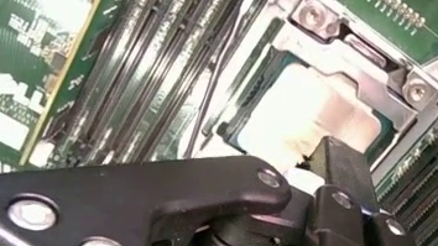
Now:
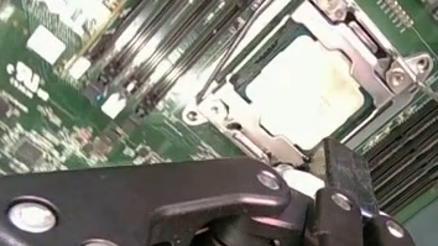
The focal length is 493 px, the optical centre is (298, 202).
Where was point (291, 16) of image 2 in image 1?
[272, 44]
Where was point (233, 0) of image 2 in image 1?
[201, 39]
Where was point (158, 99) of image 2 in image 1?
hidden
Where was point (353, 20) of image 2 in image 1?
[349, 33]
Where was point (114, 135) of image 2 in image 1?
hidden
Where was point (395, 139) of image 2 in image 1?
[428, 162]
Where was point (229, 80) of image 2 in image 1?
[216, 132]
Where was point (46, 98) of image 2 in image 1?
hidden
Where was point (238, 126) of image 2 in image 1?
hidden
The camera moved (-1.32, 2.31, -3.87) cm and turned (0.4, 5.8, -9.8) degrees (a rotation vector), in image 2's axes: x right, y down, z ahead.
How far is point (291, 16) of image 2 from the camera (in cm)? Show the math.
Match in image 1: (272, 44)
Lens distortion: small
Without the rotation = (272, 44) rotated by (-0.4, -5.8, 9.8) degrees = (249, 40)
Shift in x = 249 - 291 = -42 px
Pixels from centre = 249 - 298 = -49 px
Depth = (focal length · move right - pixels from centre · move ahead) / shift = (493 · (-1.32) - (-49) · (-3.87)) / (-42) = (-650.76 - 189.63) / (-42) = -840.39 / (-42) = 20.0 cm
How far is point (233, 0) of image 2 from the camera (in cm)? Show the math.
Match in image 1: (201, 39)
Lens distortion: small
Without the rotation = (201, 39) rotated by (-0.4, -5.8, 9.8) degrees = (178, 20)
Shift in x = 178 - 233 = -55 px
Pixels from centre = 178 - 298 = -120 px
Depth = (focal length · move right - pixels from centre · move ahead) / shift = (493 · (-1.32) - (-120) · (-3.87)) / (-55) = (-650.76 - 464.4) / (-55) = -1115.16 / (-55) = 20.3 cm
